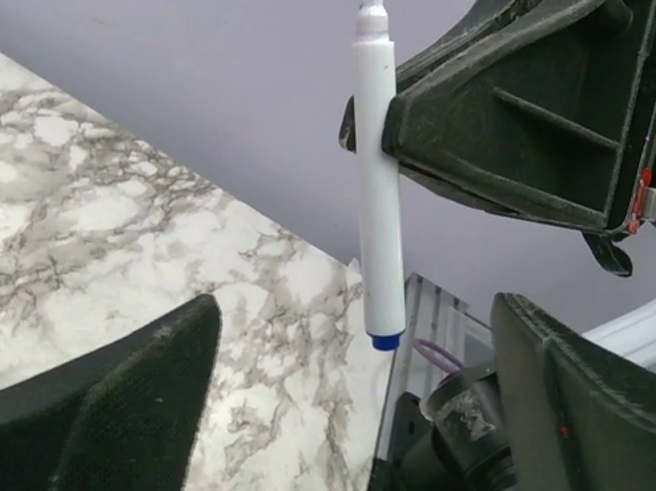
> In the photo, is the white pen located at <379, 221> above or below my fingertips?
Above.
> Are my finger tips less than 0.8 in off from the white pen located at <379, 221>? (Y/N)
N.
